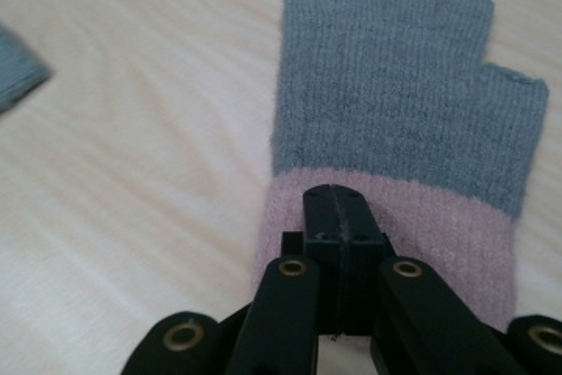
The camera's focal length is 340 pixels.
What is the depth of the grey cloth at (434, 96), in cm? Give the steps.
Real size: about 10.8 cm
Edges: (280, 69), (542, 116)
Size in pixels = sqrt((542 - 280)^2 + (116 - 69)^2) = 266 px
Distance = focal length * real size / size in pixels = 340 * 10.8 / 266 = 13.8 cm
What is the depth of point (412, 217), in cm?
11.3
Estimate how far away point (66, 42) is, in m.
0.16
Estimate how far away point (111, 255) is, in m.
0.12
